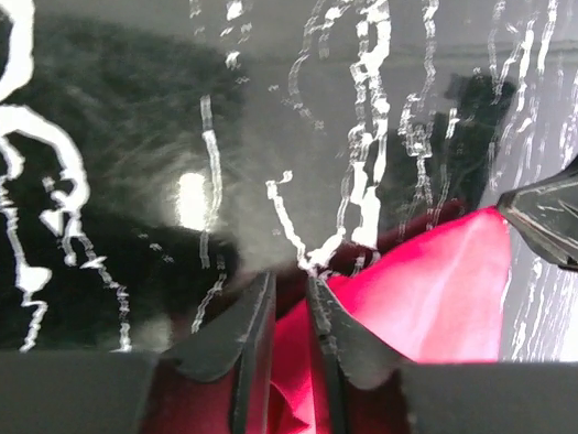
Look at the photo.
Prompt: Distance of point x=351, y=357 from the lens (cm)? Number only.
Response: 7.8

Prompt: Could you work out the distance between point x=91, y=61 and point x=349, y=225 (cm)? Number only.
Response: 12.4

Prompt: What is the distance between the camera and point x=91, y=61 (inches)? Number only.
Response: 4.2

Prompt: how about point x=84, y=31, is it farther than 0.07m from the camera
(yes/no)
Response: Yes.

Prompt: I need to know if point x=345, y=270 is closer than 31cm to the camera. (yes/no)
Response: Yes.

